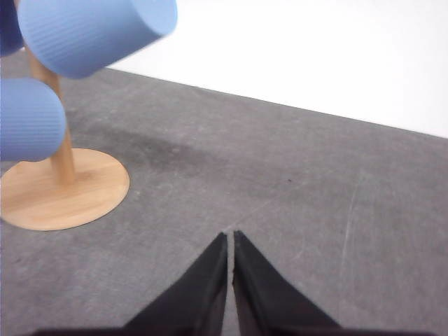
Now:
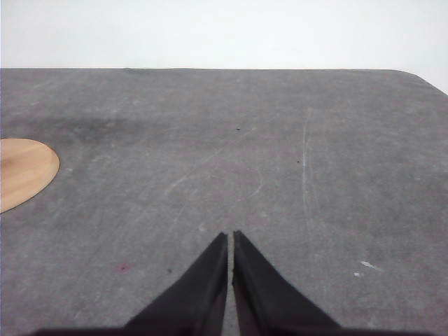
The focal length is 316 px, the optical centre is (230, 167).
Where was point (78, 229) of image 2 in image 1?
[138, 258]
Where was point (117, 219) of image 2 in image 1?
[171, 255]
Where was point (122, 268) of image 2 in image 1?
hidden
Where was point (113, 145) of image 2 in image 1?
[175, 173]
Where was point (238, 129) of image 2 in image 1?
[289, 181]
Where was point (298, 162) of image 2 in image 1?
[341, 232]
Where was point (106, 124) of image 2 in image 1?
[172, 149]
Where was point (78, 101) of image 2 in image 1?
[150, 117]
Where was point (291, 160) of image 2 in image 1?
[335, 229]
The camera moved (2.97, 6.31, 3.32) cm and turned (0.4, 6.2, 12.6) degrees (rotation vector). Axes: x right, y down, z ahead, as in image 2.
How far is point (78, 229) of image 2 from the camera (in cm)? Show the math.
Same point in image 1: (138, 258)
Lens distortion: small
With the camera's turn undone = (138, 258) rotated by (-0.4, -6.2, -12.6) degrees = (123, 286)
Disparity in y = 286 − 229 = 57 px
Pixels from centre = 286 − 167 = 119 px
Depth = (focal length × move down − pixels from centre × move ahead) ÷ disparity = (316 × 6.31 − 119 × 3.32) ÷ 57 = (1993.96 − 395.08) ÷ 57 = 1598.88 ÷ 57 = 28.1 cm
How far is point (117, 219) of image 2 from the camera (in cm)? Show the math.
Same point in image 1: (171, 255)
Lens distortion: small
With the camera's turn undone = (171, 255) rotated by (-0.4, -6.2, -12.6) degrees = (157, 274)
Disparity in y = 274 − 219 = 55 px
Pixels from centre = 274 − 167 = 107 px
Depth = (focal length × move down − pixels from centre × move ahead) ÷ disparity = (316 × 6.31 − 107 × 3.32) ÷ 55 = (1993.96 − 355.24) ÷ 55 = 1638.72 ÷ 55 = 29.8 cm
